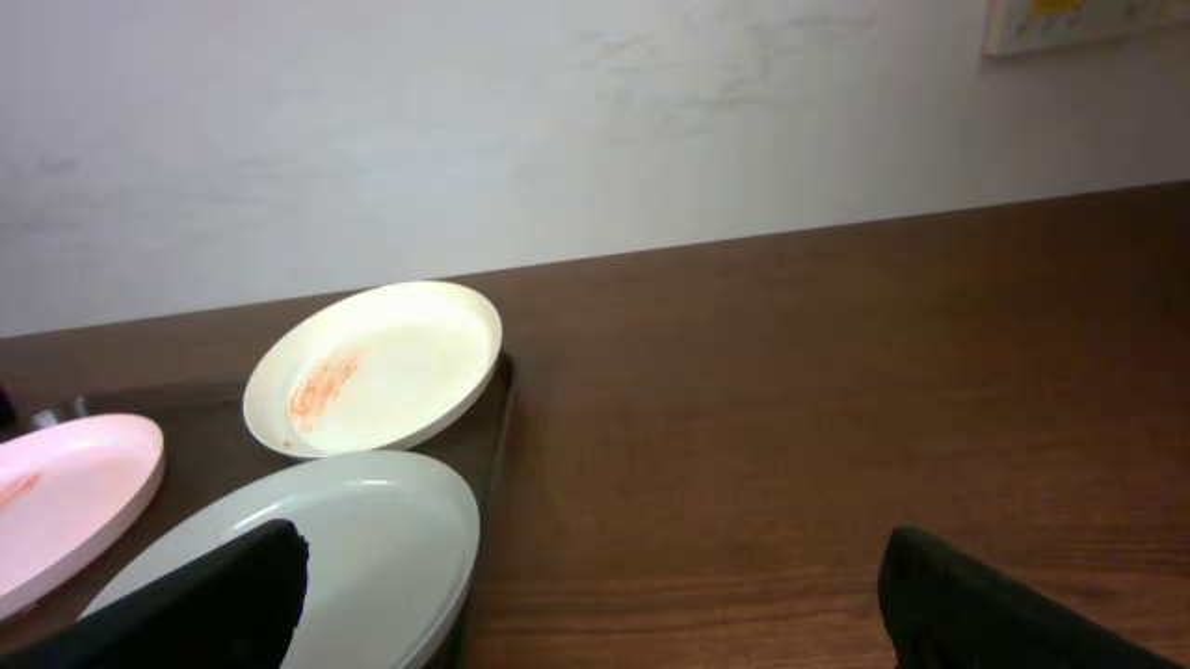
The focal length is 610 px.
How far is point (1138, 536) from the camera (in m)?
0.26
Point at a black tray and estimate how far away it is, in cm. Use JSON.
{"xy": [216, 458], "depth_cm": 41.2}
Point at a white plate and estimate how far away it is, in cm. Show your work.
Location: (374, 372)
Endpoints: (248, 383), (497, 354)
Size in the image = √((497 - 248)² + (383 - 354)²) = 251 px
True size ≈ 18.2 cm
Distance = focal length · true size / size in the image = 610 · 18.2 / 251 = 44.2 cm
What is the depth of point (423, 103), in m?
0.54
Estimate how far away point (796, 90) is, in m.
0.53
